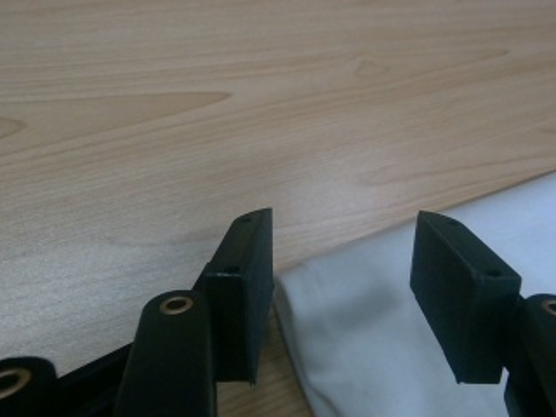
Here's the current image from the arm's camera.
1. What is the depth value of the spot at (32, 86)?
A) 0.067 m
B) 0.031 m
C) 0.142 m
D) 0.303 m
C) 0.142 m
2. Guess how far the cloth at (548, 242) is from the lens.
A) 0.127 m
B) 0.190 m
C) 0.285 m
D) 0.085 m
A) 0.127 m
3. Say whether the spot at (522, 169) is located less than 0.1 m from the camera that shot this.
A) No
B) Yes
A) No
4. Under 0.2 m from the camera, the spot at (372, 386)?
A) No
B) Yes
B) Yes
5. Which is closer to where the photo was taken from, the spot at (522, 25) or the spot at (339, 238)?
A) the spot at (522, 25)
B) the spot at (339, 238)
B) the spot at (339, 238)
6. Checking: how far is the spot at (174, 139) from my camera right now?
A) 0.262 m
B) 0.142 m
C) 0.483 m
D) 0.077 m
B) 0.142 m
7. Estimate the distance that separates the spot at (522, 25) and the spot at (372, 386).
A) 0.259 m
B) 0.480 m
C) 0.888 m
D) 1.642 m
A) 0.259 m
